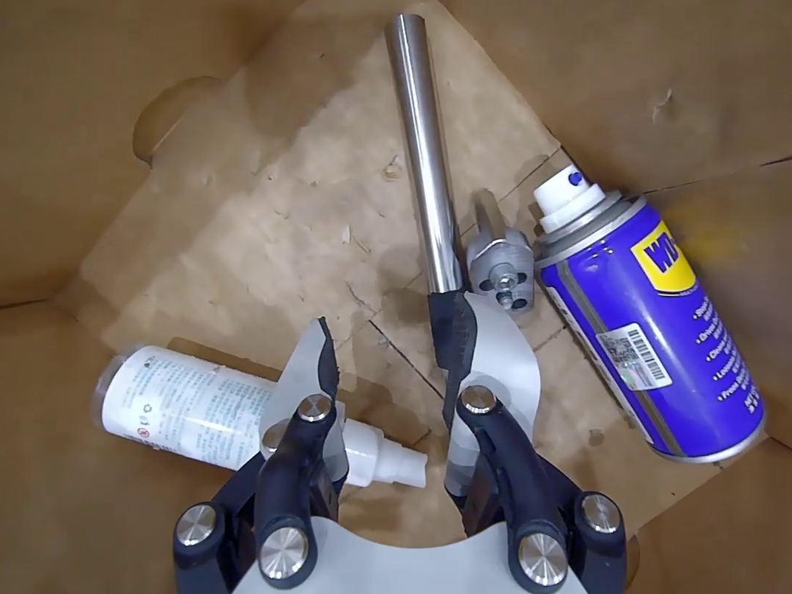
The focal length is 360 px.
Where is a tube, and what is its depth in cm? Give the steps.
Pixel: (424, 156)
Edge pixels: (402, 13), (448, 291)
Apparent size = √((448 − 402)² + (291 − 13)²) = 282 px
Actual size ≈ 10.5 cm
Distance from the camera = focal length × actual size / apparent size = 360 × 10.5 / 282 = 13.4 cm
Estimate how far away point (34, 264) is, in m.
0.142
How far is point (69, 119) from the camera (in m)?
0.107
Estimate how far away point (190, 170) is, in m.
0.146
